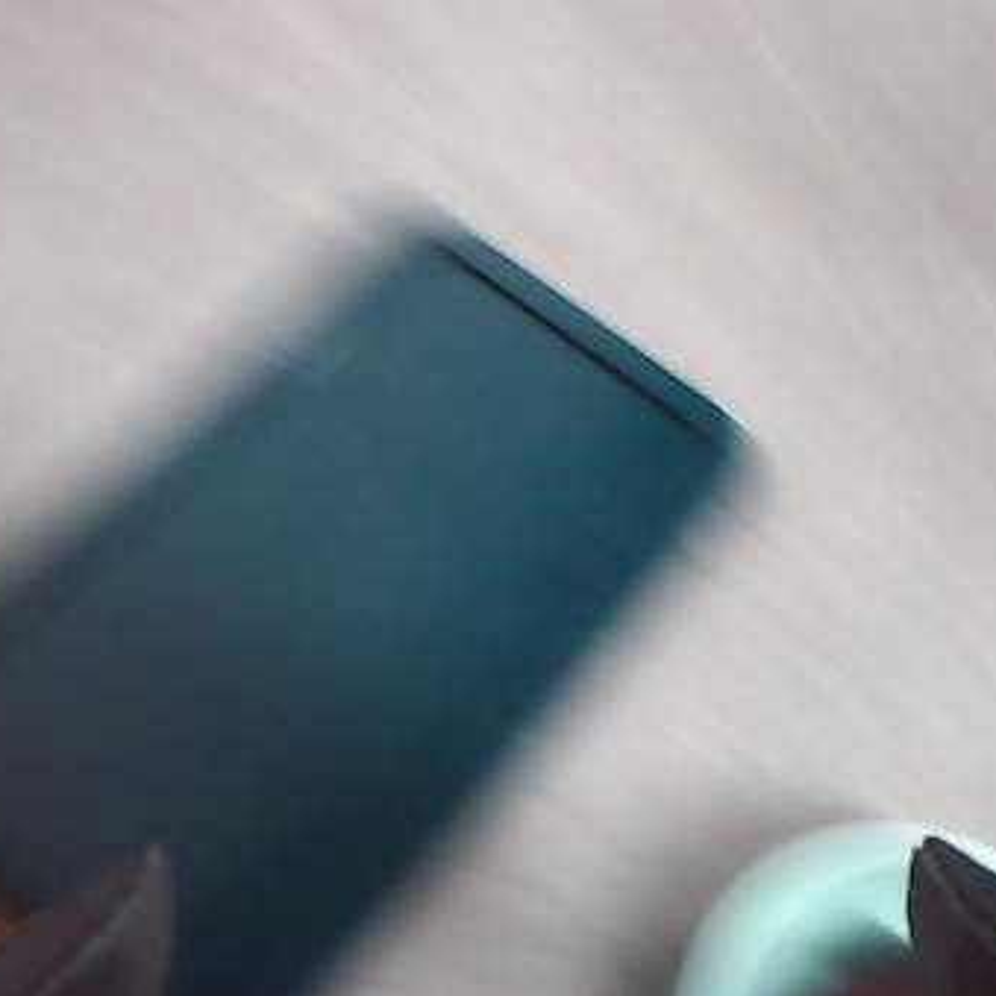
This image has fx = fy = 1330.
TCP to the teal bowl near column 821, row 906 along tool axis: 21.9 centimeters
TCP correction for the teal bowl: 7.8 centimeters to the right, 15.5 centimeters down
